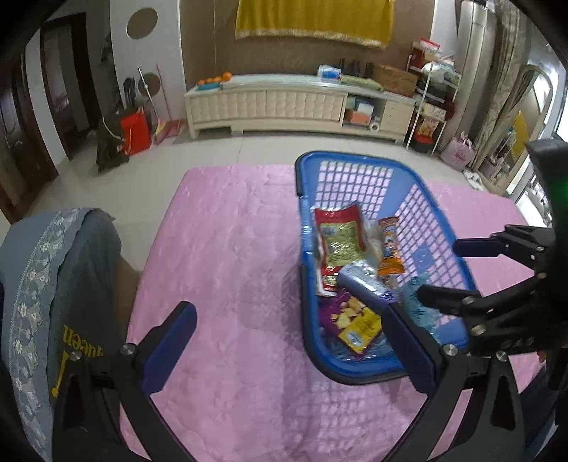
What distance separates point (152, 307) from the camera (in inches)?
9.87

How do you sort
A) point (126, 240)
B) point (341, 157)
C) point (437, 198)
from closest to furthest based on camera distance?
point (341, 157)
point (437, 198)
point (126, 240)

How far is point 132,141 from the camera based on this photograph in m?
1.244

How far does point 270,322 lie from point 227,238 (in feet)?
0.488

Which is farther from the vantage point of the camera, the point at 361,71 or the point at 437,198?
the point at 361,71

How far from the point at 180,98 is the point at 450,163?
239.0 cm

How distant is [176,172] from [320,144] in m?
0.966

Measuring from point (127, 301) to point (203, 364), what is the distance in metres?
0.470

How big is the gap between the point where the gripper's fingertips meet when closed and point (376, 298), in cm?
13.4

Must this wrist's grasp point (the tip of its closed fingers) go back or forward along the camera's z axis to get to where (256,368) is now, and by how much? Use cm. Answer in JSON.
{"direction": "forward", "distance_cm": 8.6}

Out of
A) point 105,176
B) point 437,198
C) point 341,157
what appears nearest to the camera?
point 341,157

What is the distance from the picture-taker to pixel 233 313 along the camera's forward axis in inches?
10.19

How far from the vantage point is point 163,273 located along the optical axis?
28.5 centimetres

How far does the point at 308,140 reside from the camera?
1.408m

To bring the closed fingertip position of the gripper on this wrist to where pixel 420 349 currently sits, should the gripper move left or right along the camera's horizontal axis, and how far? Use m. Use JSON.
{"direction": "right", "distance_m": 0.053}

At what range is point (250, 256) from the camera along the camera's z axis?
313 millimetres

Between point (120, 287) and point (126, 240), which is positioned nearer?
point (120, 287)

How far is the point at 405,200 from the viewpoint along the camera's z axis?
28.2 centimetres

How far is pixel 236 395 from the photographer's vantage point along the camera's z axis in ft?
0.637

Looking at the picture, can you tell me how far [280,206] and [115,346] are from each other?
53.9cm

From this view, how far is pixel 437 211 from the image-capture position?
0.709 feet

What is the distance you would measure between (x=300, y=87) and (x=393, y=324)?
59.30 inches

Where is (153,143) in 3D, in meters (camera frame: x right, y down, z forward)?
(-1.097, -0.783, 1.423)

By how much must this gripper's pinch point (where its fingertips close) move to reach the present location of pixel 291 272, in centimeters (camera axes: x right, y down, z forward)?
(0.6, 1.2, 17.0)

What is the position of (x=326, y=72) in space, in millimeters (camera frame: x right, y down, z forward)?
(272, -1144, 1158)

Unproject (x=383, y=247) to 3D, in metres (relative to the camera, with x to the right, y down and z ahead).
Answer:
(0.127, 0.012, 0.267)
